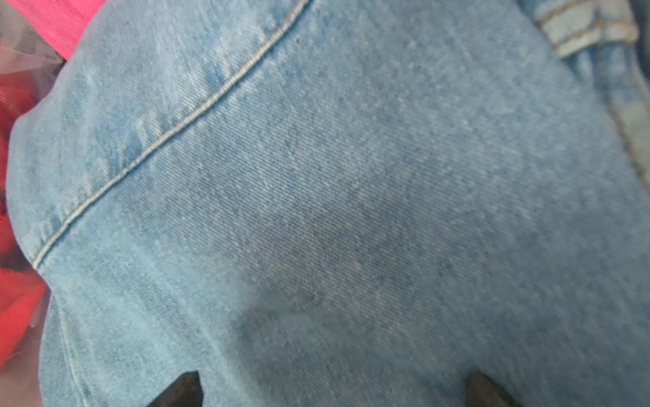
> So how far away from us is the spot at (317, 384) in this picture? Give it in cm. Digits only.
10.0
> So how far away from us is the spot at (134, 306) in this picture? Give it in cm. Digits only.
12.8
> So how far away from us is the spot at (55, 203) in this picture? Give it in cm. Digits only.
13.9
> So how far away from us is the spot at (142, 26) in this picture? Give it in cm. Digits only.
12.6
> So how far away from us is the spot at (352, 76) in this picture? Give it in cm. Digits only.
9.3
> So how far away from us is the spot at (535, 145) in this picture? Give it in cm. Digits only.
8.1
